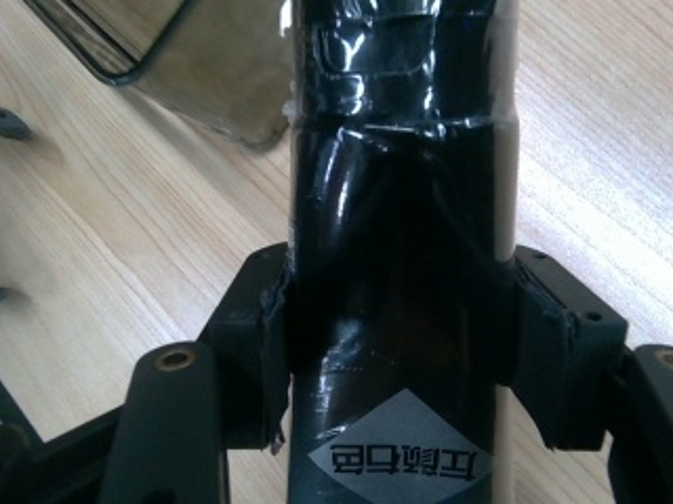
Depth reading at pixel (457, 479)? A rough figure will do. 8 cm.
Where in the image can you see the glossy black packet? (400, 211)
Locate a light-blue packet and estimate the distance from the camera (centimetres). I can't spot any light-blue packet.
